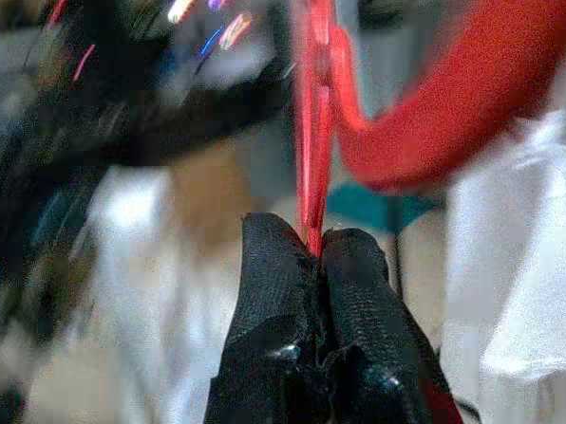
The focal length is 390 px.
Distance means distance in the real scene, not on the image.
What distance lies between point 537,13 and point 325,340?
64 millimetres

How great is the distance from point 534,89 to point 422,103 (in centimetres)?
1.8

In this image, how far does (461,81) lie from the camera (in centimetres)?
6.9

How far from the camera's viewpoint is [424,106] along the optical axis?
74 mm

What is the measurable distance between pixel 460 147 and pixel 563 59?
0.072 ft

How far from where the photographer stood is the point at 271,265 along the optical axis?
75mm

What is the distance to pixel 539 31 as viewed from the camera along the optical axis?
0.206 feet

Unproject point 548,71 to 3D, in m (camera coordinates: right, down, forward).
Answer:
(0.044, -0.023, 0.062)

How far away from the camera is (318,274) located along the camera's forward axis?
7.3 centimetres

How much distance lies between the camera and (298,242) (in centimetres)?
8.7

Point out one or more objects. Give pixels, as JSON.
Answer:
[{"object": "hanger", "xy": [433, 107]}]

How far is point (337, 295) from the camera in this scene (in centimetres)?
6.6

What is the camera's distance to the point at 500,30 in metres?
0.066

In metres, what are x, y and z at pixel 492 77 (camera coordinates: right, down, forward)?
(0.037, -0.024, 0.066)

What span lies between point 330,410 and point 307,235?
0.133ft
